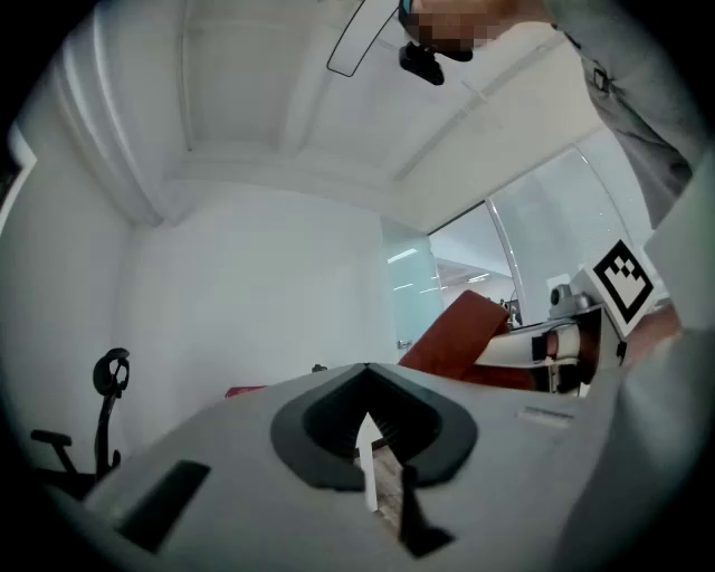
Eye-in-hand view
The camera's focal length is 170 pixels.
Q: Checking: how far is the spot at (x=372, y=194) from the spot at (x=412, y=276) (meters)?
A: 1.14
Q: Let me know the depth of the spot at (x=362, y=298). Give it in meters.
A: 1.53
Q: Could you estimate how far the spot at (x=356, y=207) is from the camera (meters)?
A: 1.79
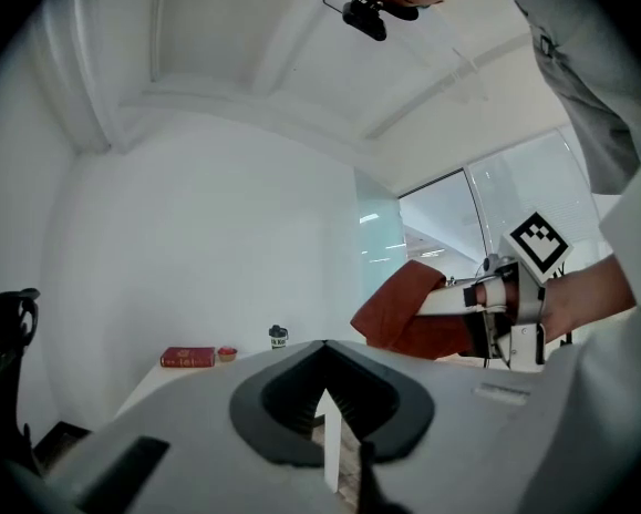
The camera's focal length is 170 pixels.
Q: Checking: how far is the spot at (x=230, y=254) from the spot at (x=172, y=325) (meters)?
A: 0.56
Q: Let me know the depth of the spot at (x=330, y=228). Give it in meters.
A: 1.41
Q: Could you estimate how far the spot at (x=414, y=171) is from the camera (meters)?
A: 1.70
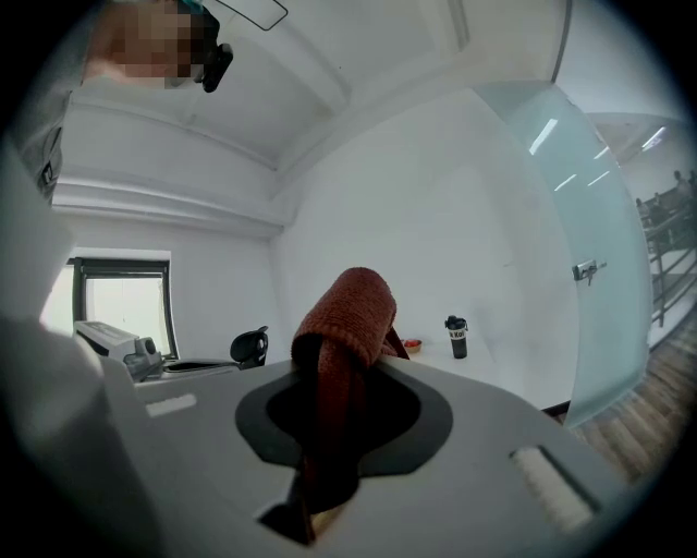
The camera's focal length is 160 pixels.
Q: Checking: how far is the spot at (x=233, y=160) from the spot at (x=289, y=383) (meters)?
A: 2.61
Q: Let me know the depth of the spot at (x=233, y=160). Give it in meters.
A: 1.61
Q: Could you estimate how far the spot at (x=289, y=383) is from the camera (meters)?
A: 0.06
